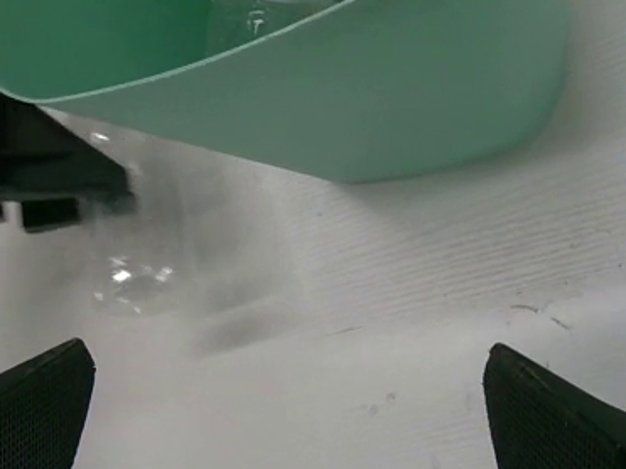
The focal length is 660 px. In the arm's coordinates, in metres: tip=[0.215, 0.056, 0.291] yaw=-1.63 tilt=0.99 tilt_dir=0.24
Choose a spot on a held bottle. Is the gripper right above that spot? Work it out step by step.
Held bottle: at (135, 280)
Going straight down, the gripper lands at: (492, 327)
Error right in the image ≈ -0.269 m
Error up in the image ≈ 0.032 m
Image right, in the arm's axes = (cos(yaw), sin(yaw)) = (cos(-1.63), sin(-1.63)) = (-0.059, -0.998)
Image up, in the arm's axes = (-sin(yaw), cos(yaw)) = (0.998, -0.059)
Move = error right · image right + error up · image up = -0.269 · (-0.059, -0.998) + 0.032 · (0.998, -0.059) = (0.048, 0.267) m
Goal = tip + move = (0.215, 0.056) + (0.048, 0.267) = (0.263, 0.323) m
Length of the move = √(0.048² + 0.267²) = 0.271 m
Lined up (within 0.02 m)? 0.271 ≥ 0.02, so no
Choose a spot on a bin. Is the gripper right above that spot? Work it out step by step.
Bin: at (333, 71)
Going straight down, the gripper lands at: (492, 327)
Error right in the image ≈ -0.013 m
Error up in the image ≈ 0.087 m
Image right, in the arm's axes = (cos(yaw), sin(yaw)) = (cos(-1.63), sin(-1.63)) = (-0.059, -0.998)
Image up, in the arm's axes = (-sin(yaw), cos(yaw)) = (0.998, -0.059)
Move = error right · image right + error up · image up = -0.013 · (-0.059, -0.998) + 0.087 · (0.998, -0.059) = (0.088, 0.008) m
Goal = tip + move = (0.215, 0.056) + (0.088, 0.008) = (0.303, 0.064) m
Length of the move = √(0.088² + 0.008²) = 0.088 m
Lined up (within 0.02 m)? 0.088 ≥ 0.02, so no
